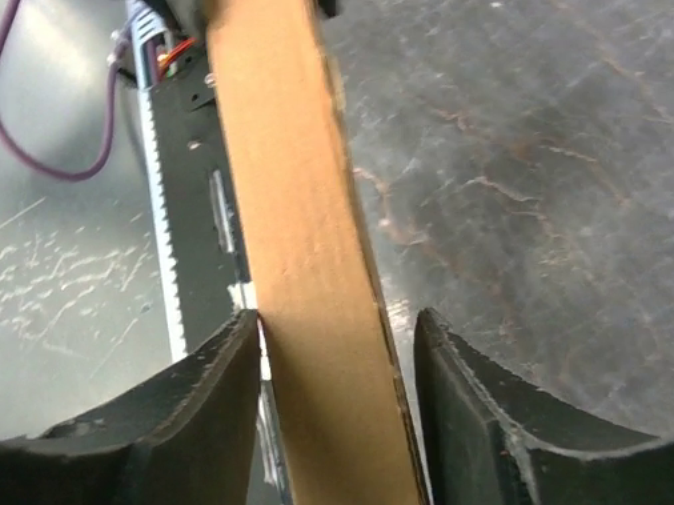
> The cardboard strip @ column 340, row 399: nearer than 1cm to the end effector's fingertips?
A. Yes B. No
B.
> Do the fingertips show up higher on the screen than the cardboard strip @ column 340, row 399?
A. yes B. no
A.
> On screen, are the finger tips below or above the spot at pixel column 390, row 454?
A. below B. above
B.
